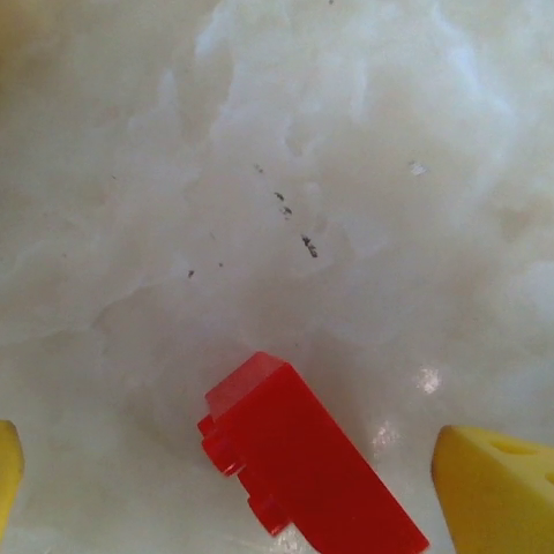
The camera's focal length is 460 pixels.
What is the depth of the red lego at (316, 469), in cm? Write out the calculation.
Physical size ≈ 2.5 cm
Edges: (256, 517), (350, 443)
Apparent size = √((350 - 256)² + (517 - 443)²) = 120 px
Depth = focal length × physical size / apparent size = 460 × 2.5 / 120 = 9.6 cm
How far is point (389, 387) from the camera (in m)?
0.125
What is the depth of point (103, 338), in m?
0.118
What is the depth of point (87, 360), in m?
0.117
